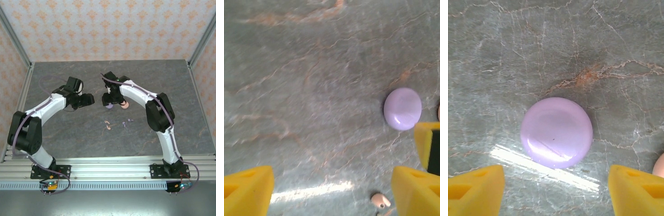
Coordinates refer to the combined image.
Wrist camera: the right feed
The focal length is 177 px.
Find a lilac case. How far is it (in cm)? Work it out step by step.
Pixel: (556, 132)
Edge pixels: (523, 120), (590, 145)
Apparent size = √((590 - 523)² + (145 - 120)²) = 72 px
Physical size ≈ 4.7 cm
Depth = focal length × physical size / apparent size = 177 × 4.7 / 72 = 11.6 cm
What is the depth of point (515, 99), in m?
0.133
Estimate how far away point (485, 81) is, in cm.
13.3
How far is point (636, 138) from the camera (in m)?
0.125
